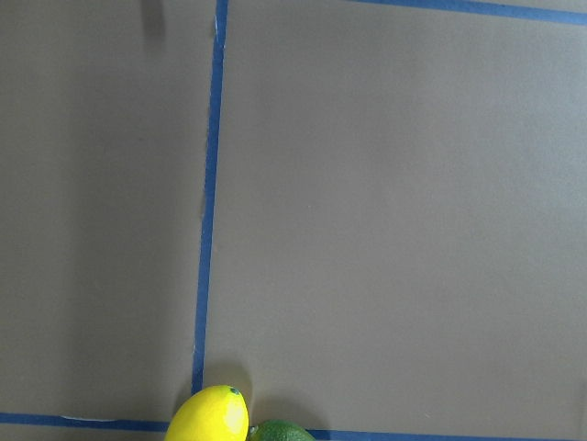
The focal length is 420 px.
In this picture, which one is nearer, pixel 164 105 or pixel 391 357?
pixel 164 105

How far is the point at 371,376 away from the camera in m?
0.393

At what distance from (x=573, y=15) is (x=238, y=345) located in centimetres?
42.4

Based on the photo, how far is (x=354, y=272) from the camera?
1.268 feet

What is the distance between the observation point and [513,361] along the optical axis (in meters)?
0.398

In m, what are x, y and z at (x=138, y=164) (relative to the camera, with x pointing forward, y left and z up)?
(0.372, 0.137, 0.047)

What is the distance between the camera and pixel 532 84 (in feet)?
1.250

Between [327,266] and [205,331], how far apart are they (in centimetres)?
12.5

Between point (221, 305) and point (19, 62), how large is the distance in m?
0.273

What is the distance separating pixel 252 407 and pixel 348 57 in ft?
1.074

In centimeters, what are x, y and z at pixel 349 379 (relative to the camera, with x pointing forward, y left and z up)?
(39.3, -5.1, -14.9)

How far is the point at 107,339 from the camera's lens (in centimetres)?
38.2

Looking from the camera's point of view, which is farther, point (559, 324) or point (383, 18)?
point (559, 324)

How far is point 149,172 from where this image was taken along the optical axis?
373 millimetres

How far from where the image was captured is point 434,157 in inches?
15.04

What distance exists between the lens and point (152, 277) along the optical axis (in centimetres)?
37.9

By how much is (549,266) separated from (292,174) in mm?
254

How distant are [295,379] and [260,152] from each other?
0.209 meters

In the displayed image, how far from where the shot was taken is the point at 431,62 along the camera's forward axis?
376mm

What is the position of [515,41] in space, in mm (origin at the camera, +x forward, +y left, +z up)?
(378, -197, 158)
